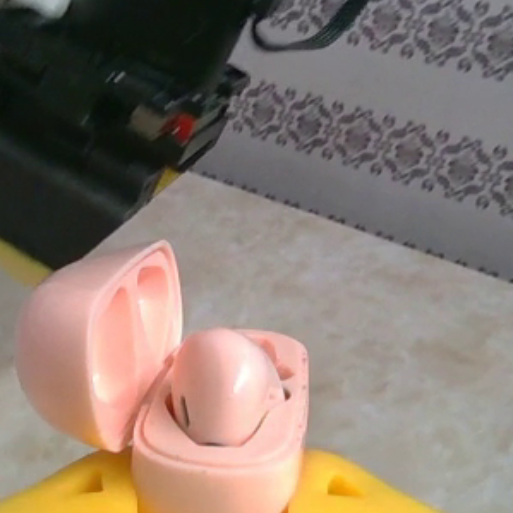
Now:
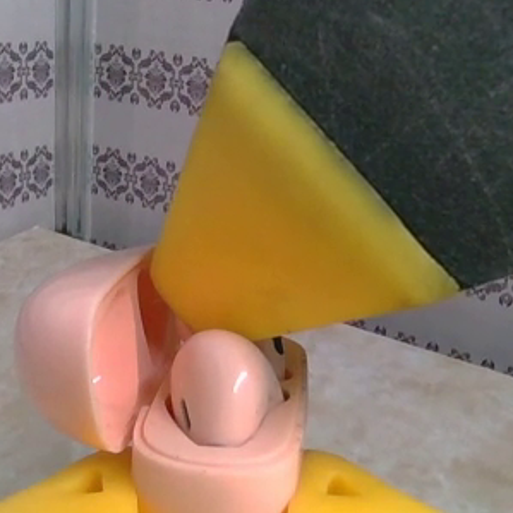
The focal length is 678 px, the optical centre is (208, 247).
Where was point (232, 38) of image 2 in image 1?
moved
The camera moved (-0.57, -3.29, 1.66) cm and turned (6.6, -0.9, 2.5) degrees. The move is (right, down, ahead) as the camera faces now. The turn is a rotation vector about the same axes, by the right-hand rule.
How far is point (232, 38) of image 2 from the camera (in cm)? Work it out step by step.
In image 1: it moved, so can't triangulate
Estimated depth ≈ 7.1 cm
